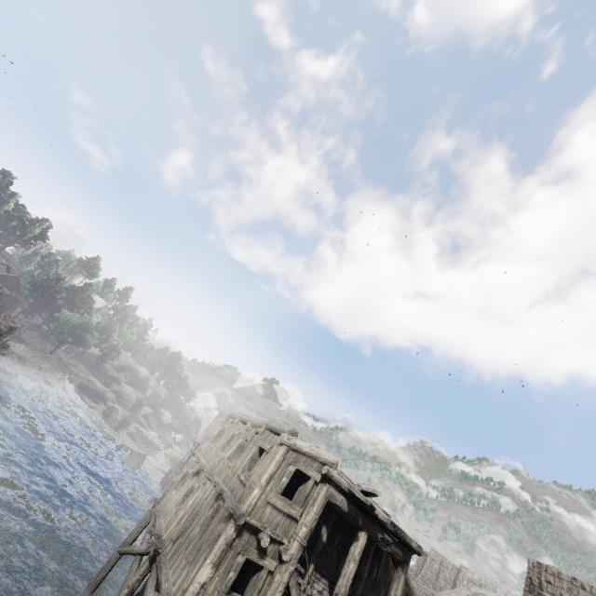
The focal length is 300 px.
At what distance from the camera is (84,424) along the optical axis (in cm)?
4266

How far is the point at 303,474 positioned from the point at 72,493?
22.1 m

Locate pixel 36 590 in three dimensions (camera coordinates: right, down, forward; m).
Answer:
(-11.27, 12.64, 12.86)

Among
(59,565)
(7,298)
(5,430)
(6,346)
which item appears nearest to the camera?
(59,565)

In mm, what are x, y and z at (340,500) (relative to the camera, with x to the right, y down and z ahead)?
(1515, 7243, 10656)

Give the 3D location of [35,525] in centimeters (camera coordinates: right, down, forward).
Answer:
(-1472, 1279, 1673)

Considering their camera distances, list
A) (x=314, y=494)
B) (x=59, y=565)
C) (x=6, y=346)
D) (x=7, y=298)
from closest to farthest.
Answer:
(x=314, y=494) → (x=59, y=565) → (x=6, y=346) → (x=7, y=298)

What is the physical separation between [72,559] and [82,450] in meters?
20.6

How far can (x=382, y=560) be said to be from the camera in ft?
43.0

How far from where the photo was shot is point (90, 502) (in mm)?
23484

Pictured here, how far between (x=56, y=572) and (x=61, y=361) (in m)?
67.2

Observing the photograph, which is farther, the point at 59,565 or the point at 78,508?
the point at 78,508

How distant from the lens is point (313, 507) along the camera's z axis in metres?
10.3

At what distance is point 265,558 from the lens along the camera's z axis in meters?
9.31

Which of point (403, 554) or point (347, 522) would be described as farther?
point (347, 522)

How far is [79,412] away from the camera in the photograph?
4634cm

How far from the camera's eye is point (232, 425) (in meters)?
16.7

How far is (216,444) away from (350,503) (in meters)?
8.28

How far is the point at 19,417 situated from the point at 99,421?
24.6 meters

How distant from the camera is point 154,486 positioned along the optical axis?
36938 millimetres

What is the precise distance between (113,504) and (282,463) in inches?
977

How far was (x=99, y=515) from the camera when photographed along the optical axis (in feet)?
73.7

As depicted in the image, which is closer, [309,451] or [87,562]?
[309,451]
